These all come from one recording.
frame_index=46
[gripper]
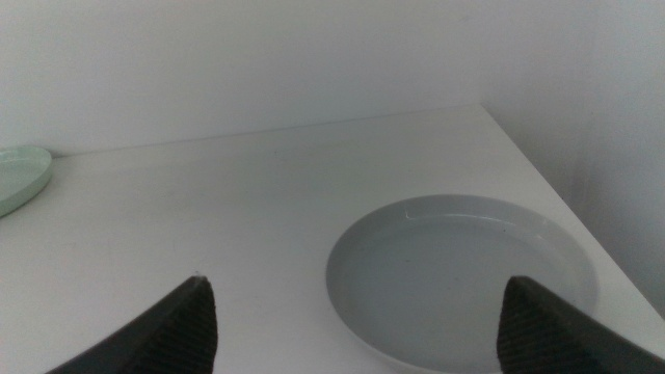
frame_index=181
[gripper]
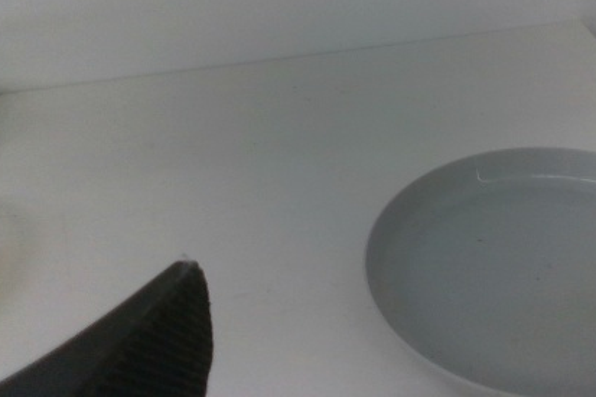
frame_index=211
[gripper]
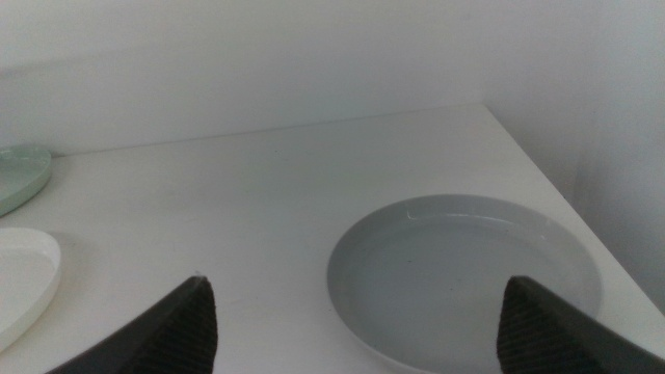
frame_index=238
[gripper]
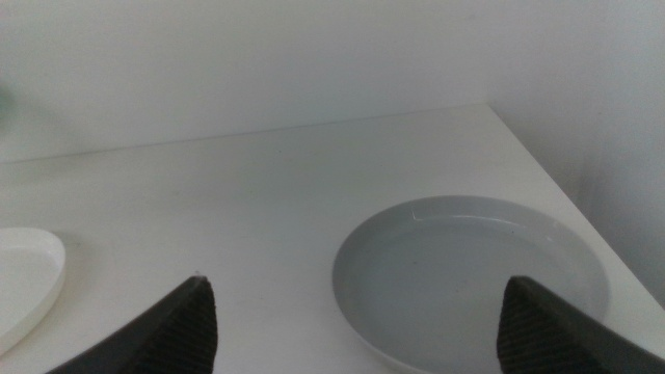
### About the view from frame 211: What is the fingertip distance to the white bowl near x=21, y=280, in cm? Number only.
39.5

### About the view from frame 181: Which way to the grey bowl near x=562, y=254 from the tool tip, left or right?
right

